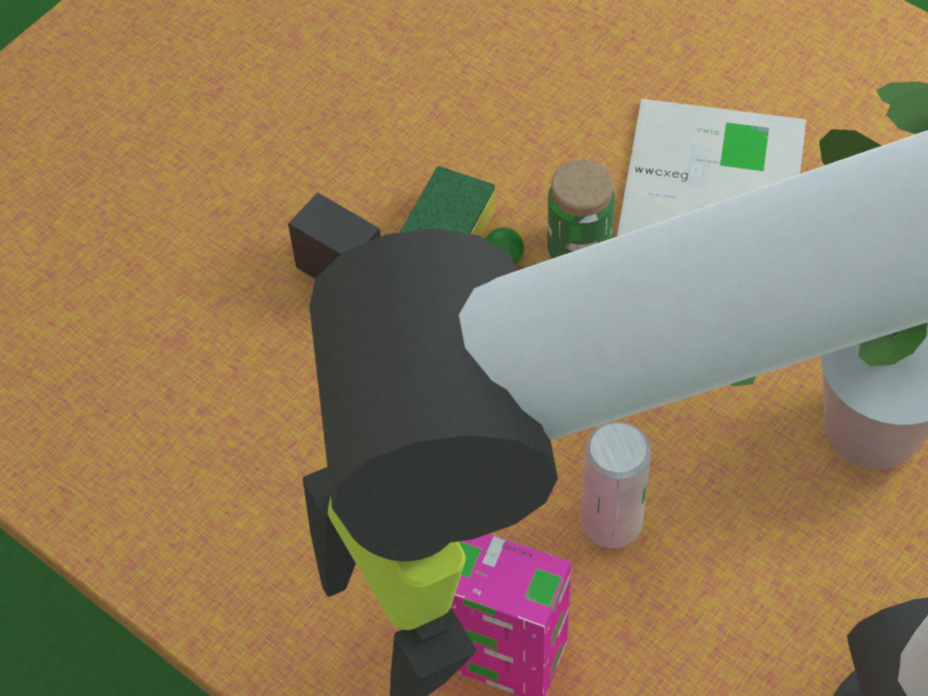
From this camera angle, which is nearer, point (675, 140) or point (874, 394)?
point (874, 394)

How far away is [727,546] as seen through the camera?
1.524 meters

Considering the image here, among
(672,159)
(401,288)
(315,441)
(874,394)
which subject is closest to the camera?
(401,288)

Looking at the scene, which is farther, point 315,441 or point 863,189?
point 315,441

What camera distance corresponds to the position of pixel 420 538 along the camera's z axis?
871mm

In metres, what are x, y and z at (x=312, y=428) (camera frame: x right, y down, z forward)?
(-0.137, 0.072, 1.599)

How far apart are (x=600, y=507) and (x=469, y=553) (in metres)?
0.154

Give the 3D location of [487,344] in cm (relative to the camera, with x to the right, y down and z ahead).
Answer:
(1.1, -0.1, 81.7)

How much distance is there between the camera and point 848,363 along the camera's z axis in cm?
148.9

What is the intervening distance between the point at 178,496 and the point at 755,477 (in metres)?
0.508

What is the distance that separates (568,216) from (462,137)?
209 millimetres

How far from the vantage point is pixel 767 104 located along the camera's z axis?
178.5cm

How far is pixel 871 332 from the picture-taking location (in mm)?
795

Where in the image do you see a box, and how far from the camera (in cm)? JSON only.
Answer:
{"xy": [513, 613], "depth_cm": 132.8}

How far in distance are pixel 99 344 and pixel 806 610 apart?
0.685 metres

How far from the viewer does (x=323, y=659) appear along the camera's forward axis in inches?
58.24

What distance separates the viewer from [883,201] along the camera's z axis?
76.9 centimetres

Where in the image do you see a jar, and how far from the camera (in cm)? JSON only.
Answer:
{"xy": [579, 207], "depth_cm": 159.6}

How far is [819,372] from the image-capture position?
161.5 cm
